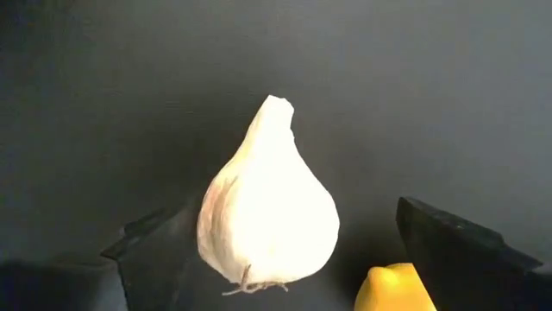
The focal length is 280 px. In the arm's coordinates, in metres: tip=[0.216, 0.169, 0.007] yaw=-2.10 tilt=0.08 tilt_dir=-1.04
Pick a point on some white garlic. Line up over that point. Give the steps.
White garlic: at (269, 219)
Going straight down, the gripper lands at: (305, 204)
Offset right in the picture ≈ -0.013 m
Offset up in the picture ≈ 0.006 m (measured parallel to the ground, though from here the point appears below the landing spot)
Picture right, in the arm's axes = (cos(yaw), sin(yaw)) = (cos(-2.10), sin(-2.10)) = (-0.505, -0.863)
Picture up, in the arm's axes = (-sin(yaw), cos(yaw)) = (0.863, -0.505)
Move = offset right × picture right + offset up × picture up = -0.013 × (-0.505, -0.863) + 0.006 × (0.863, -0.505) = (0.012, 0.008) m
New position = tip + move = (0.216, 0.169) + (0.012, 0.008) = (0.228, 0.177) m
Length of the move = √(0.012² + 0.008²) = 0.014 m
Lined up to begin with (within 0.02 m)? 0.014 < 0.02, so yes
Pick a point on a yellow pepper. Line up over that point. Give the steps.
Yellow pepper: at (392, 292)
Going straight down, the gripper lands at: (305, 204)
Offset right in the picture ≈ 0.035 m
Offset up in the picture ≈ -0.034 m
Picture right, in the arm's axes = (cos(yaw), sin(yaw)) = (cos(-2.10), sin(-2.10)) = (-0.505, -0.863)
Picture up, in the arm's axes = (-sin(yaw), cos(yaw)) = (0.863, -0.505)
Move = offset right × picture right + offset up × picture up = 0.035 × (-0.505, -0.863) + (-0.034) × (0.863, -0.505) = (-0.047, -0.013) m
New position = tip + move = (0.216, 0.169) + (-0.047, -0.013) = (0.169, 0.156) m
Length of the move = √((-0.047)² + (-0.013)²) = 0.049 m
Lined up to begin with (within 0.02 m)? 0.049 ≥ 0.02, so no
